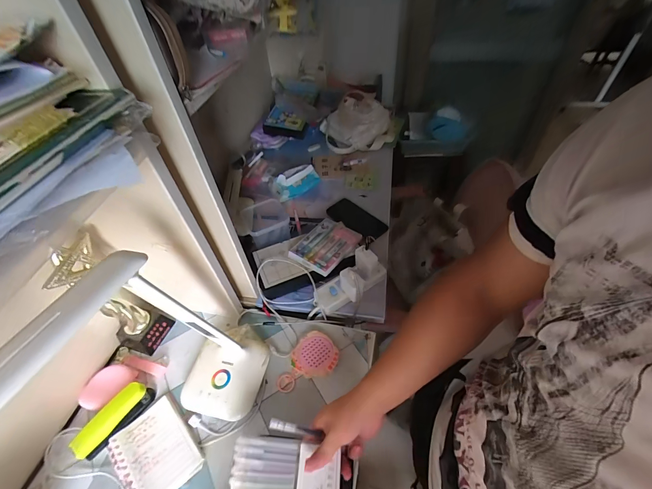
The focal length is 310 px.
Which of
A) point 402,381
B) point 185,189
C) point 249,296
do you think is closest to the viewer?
point 402,381

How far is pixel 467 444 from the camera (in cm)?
33.1

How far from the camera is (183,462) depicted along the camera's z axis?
48.1cm

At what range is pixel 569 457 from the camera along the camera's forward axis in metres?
0.23

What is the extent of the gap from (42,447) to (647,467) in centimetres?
74.8

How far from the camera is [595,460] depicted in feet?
0.67

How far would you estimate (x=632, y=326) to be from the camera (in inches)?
7.15

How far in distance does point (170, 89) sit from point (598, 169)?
43.8cm

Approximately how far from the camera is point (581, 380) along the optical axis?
21.1 centimetres

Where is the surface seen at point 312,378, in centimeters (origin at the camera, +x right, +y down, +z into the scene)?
(-2.5, 24.2, 55.4)

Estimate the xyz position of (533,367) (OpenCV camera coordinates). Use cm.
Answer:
(18.3, 10.9, 27.1)

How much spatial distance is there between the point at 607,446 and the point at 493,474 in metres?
0.12

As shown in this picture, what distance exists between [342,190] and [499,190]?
427mm

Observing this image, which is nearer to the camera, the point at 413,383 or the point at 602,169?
the point at 602,169

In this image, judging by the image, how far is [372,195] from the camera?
0.90 meters

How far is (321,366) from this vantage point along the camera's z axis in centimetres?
56.1

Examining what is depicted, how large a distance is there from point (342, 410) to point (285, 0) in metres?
1.08

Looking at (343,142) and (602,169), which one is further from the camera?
(343,142)

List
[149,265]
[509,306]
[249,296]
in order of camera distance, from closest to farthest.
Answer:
[509,306], [149,265], [249,296]

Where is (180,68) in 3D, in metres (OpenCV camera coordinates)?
(-0.184, -0.222, 0.387)

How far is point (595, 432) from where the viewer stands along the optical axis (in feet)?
0.69

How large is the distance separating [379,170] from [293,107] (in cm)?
49.4

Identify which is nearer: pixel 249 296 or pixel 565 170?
pixel 565 170
